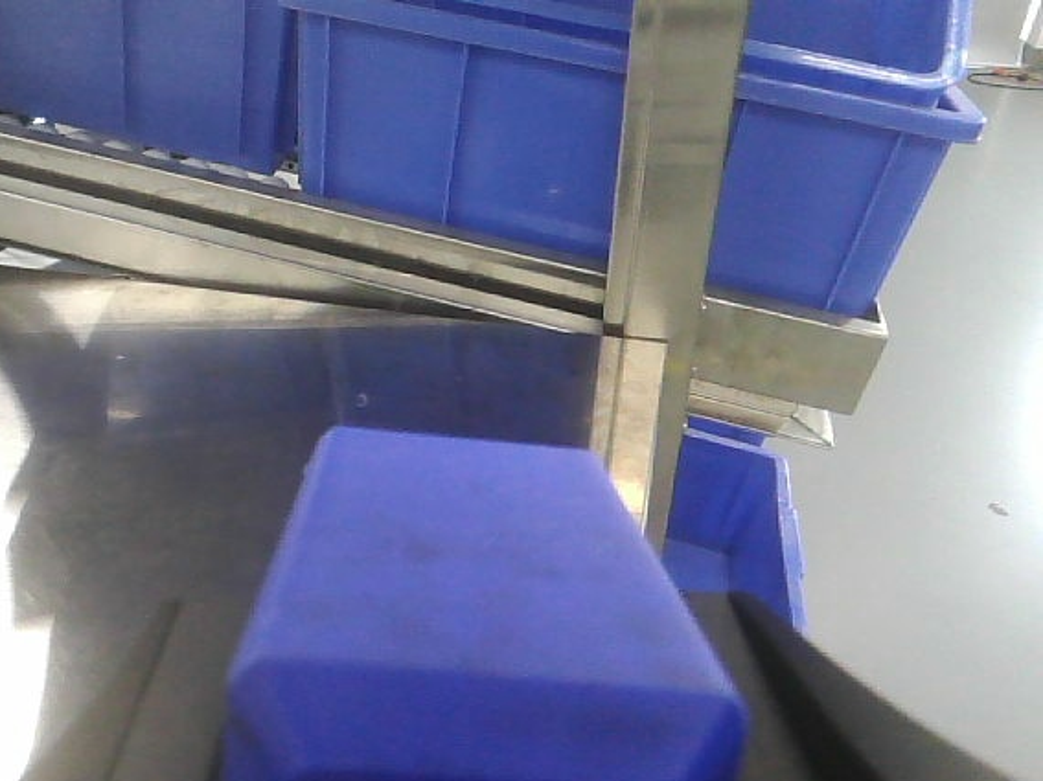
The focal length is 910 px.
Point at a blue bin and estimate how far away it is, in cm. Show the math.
Pixel: (481, 690)
Opposite edges: (236, 655), (712, 655)
Apparent size = 712 − 236 = 476 px
Real size ≈ 4.0 cm
Depth = focal length × real size ÷ apparent size = 910 × 4.0 ÷ 476 = 7.6 cm
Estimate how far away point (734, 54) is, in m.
0.507
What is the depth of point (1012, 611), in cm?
135.0
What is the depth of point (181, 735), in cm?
8.3
